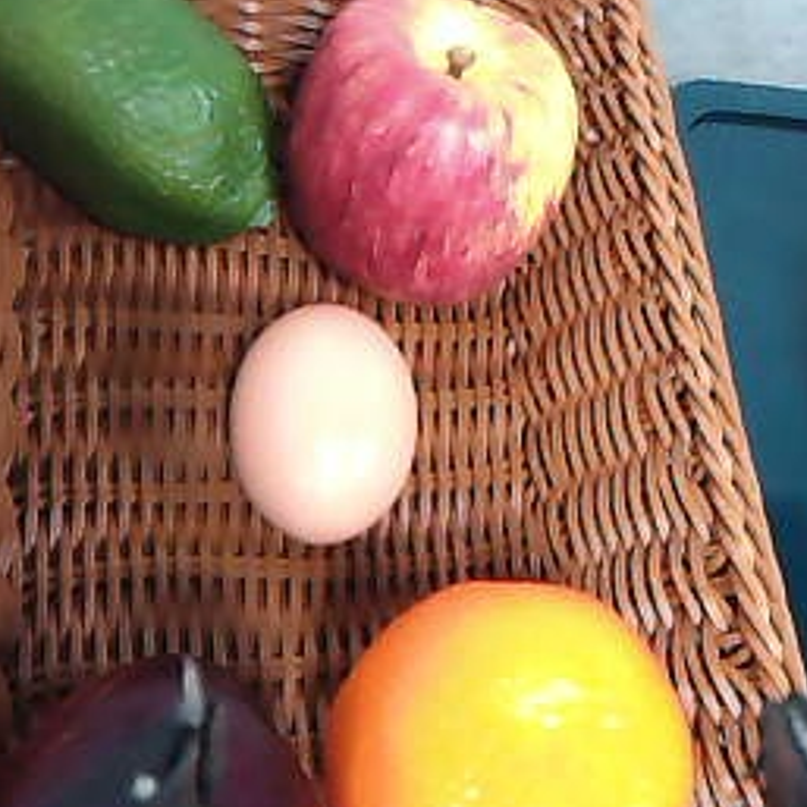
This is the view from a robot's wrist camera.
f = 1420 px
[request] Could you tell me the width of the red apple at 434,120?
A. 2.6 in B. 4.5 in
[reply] A. 2.6 in
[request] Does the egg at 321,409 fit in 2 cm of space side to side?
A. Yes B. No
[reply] B. No
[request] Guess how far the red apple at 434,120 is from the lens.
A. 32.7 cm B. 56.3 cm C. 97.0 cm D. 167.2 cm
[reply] A. 32.7 cm
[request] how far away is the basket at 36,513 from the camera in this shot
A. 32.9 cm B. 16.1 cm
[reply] A. 32.9 cm
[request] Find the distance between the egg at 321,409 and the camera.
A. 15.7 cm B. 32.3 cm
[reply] B. 32.3 cm
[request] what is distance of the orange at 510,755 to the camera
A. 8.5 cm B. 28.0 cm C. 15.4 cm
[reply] B. 28.0 cm
